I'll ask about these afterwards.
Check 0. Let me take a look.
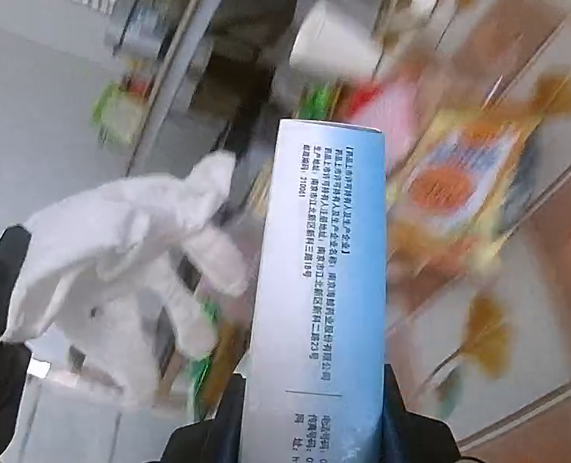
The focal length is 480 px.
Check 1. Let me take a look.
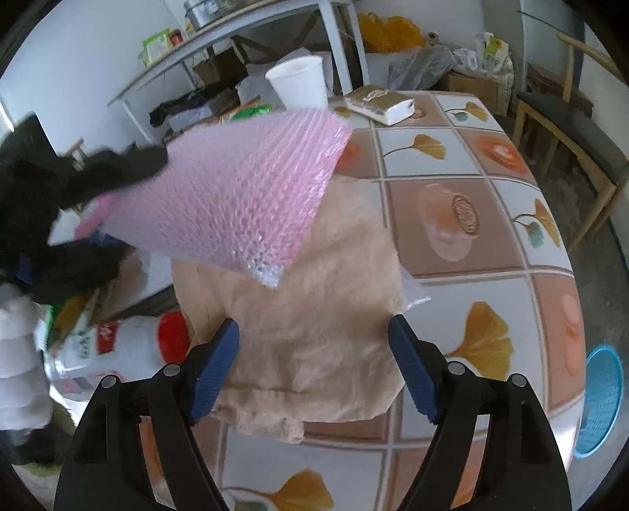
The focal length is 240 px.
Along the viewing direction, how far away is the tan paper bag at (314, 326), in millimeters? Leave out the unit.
114

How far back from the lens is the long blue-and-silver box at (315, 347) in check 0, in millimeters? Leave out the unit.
102

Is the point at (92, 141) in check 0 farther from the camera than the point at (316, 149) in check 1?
yes

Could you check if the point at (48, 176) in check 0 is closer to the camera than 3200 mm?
yes

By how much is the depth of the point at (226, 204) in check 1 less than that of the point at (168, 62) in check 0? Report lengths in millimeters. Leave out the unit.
979

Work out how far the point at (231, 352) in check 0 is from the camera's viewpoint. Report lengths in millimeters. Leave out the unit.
412

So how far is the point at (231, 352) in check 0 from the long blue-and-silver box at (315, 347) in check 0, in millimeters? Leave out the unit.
325

